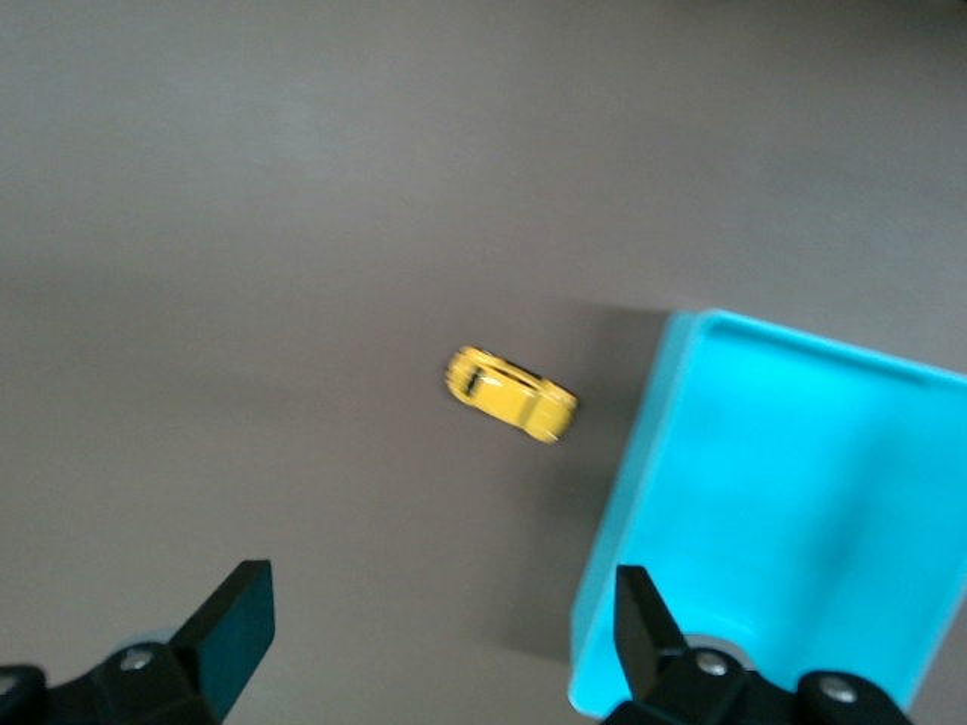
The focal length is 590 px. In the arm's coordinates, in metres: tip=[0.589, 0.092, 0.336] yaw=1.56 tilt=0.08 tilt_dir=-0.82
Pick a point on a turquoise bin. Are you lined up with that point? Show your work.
Turquoise bin: pixel (787, 502)
Going straight down, the gripper lands at: (492, 371)
Offset right in the image ~ 0.256 m
Offset up in the image ~ -0.123 m
Image right, in the arm's axes = (cos(yaw), sin(yaw)) = (cos(1.56), sin(1.56)) = (0.011, 1.000)
Image up, in the arm's axes = (-sin(yaw), cos(yaw)) = (-1.000, 0.011)
Move = offset right * image right + offset up * image up = 0.256 * (0.011, 1.000) + (-0.123) * (-1.000, 0.011) = (0.126, 0.255) m
Goal = tip + move = (0.589, 0.092) + (0.126, 0.255) = (0.715, 0.347) m
Length of the move = sqrt(0.126**2 + 0.255**2) = 0.284 m
Lined up (within 0.02 m)? 0.284 >= 0.02, so no
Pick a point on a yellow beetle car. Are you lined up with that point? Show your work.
Yellow beetle car: pixel (494, 385)
Going straight down, the gripper lands at: (492, 371)
Offset right in the image ~ 0.002 m
Offset up in the image ~ -0.011 m
Image right, in the arm's axes = (cos(yaw), sin(yaw)) = (cos(1.56), sin(1.56)) = (0.011, 1.000)
Image up, in the arm's axes = (-sin(yaw), cos(yaw)) = (-1.000, 0.011)
Move = offset right * image right + offset up * image up = 0.002 * (0.011, 1.000) + (-0.011) * (-1.000, 0.011) = (0.011, 0.002) m
Goal = tip + move = (0.589, 0.092) + (0.011, 0.002) = (0.600, 0.094) m
Length of the move = sqrt(0.011**2 + 0.002**2) = 0.011 m
Lined up (within 0.02 m)? 0.011 < 0.02, so yes
